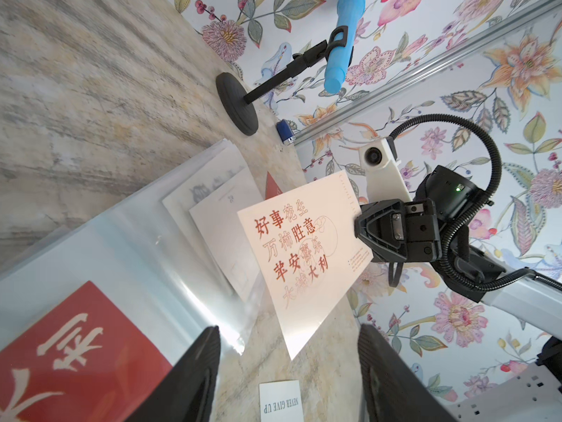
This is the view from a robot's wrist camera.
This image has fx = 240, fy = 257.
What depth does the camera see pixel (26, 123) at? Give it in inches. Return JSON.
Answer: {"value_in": 5.6}
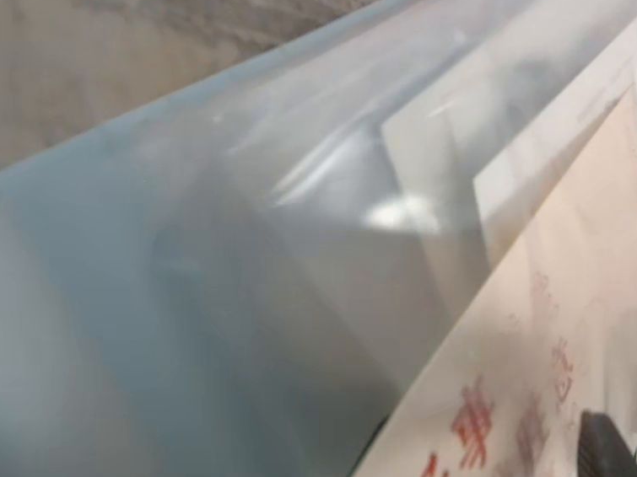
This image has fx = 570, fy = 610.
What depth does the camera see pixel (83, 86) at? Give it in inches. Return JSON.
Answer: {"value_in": 3.4}
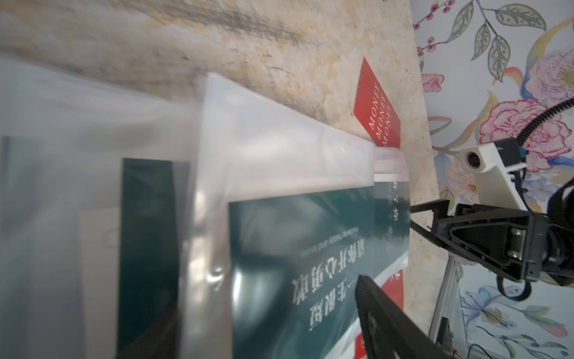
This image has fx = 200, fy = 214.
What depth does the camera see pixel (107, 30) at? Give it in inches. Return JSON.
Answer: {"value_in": 3.6}
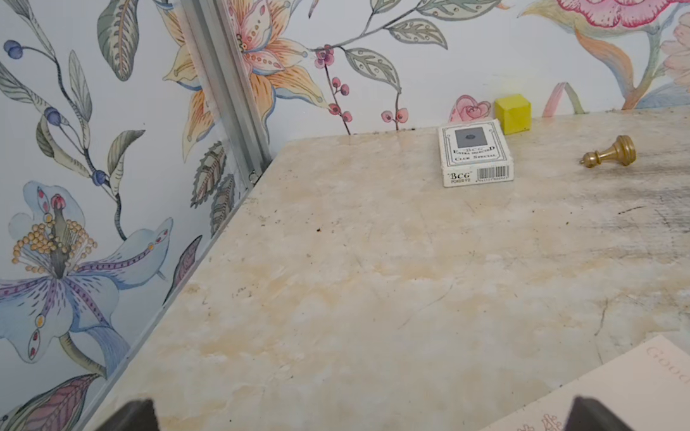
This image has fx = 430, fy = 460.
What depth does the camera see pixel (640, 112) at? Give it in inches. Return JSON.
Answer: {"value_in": 17.0}
